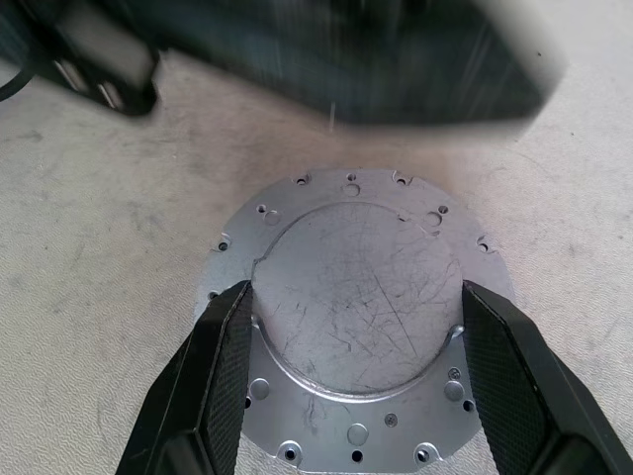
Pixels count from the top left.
From the lens, the motor housing at (346, 297) is about 10 centimetres away.
The range from the camera to point (433, 339) is 10 centimetres.
The distance from point (323, 353) to point (516, 367) is 4 centimetres.
Looking at point (276, 261) and point (496, 341), the one further back is point (276, 261).
The camera depth at point (323, 353) is 10 centimetres.
Along the camera's viewing axis, point (441, 401) is 9 centimetres out.
Point (389, 295) appears at a camera distance of 10 centimetres.
